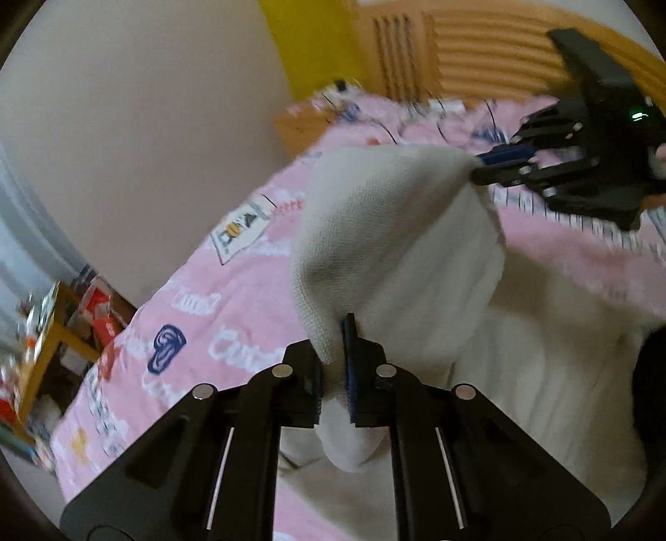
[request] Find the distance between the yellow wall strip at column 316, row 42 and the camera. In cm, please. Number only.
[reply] 95.0
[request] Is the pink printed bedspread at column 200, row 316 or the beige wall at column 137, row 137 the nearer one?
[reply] pink printed bedspread
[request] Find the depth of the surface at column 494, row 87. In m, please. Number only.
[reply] 0.680
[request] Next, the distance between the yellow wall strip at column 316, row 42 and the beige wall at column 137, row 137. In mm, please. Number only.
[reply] 965
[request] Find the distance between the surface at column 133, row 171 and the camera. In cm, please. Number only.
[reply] 83.0
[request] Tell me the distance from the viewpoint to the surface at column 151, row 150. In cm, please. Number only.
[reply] 86.1
